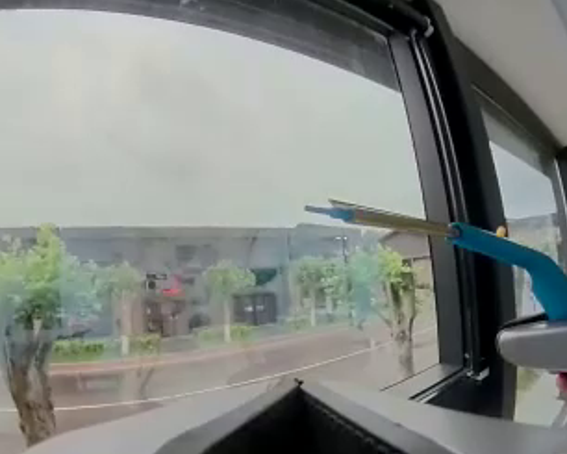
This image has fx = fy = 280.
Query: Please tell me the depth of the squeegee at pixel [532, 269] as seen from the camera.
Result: 16.3 cm.
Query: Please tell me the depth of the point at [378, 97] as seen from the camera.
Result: 53.6 cm.
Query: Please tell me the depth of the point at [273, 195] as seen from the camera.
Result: 38.5 cm.
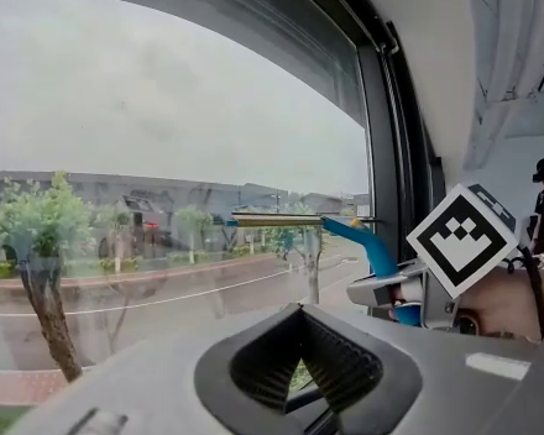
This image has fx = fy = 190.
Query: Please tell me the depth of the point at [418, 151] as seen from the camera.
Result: 32.8 cm.
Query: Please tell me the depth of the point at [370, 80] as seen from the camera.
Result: 36.5 cm.
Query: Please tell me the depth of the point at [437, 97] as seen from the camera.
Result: 59.2 cm.
